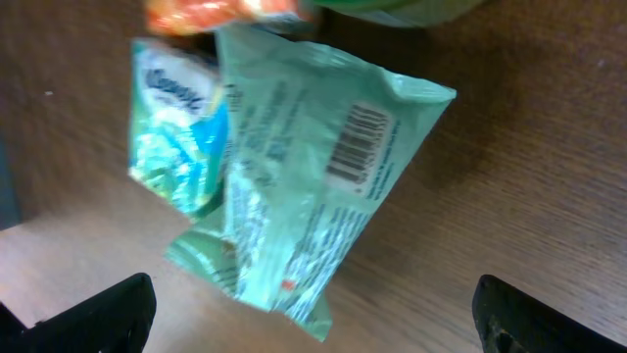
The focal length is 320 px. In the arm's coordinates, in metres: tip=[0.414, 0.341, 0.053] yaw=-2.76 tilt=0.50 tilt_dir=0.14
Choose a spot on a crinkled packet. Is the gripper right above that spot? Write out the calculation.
Crinkled packet: pixel (334, 118)
Going straight down, the gripper lands at: (332, 265)
Offset right in the picture ~ -0.002 m
Offset up in the picture ~ 0.049 m
Picture right, in the arm's axes = (cos(yaw), sin(yaw)) = (cos(-2.76), sin(-2.76)) = (-0.928, -0.372)
Picture up, in the arm's axes = (-sin(yaw), cos(yaw)) = (0.372, -0.928)
Move = offset right * picture right + offset up * picture up = -0.002 * (-0.928, -0.372) + 0.049 * (0.372, -0.928) = (0.020, -0.045) m
Target = tip + move = (0.414, 0.341) + (0.020, -0.045) = (0.434, 0.296) m
Length of the move = sqrt(0.020**2 + (-0.045)**2) = 0.049 m
Lined up (within 0.02 m)? 0.049 >= 0.02, so no
